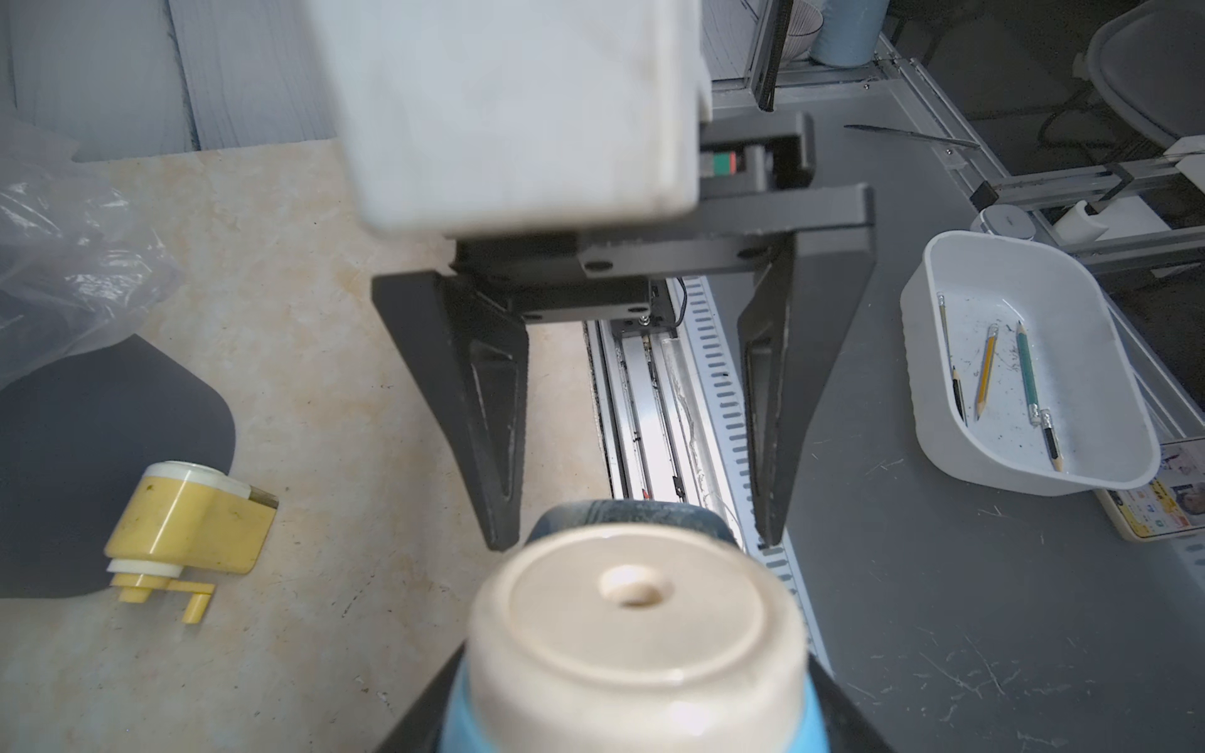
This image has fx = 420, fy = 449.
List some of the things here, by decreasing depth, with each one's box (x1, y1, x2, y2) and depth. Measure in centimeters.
white paper roll: [1054, 200, 1109, 244]; 51.3 cm
white plastic bin: [901, 231, 1159, 496]; 39.8 cm
yellow pencil sharpener: [104, 461, 278, 624]; 28.6 cm

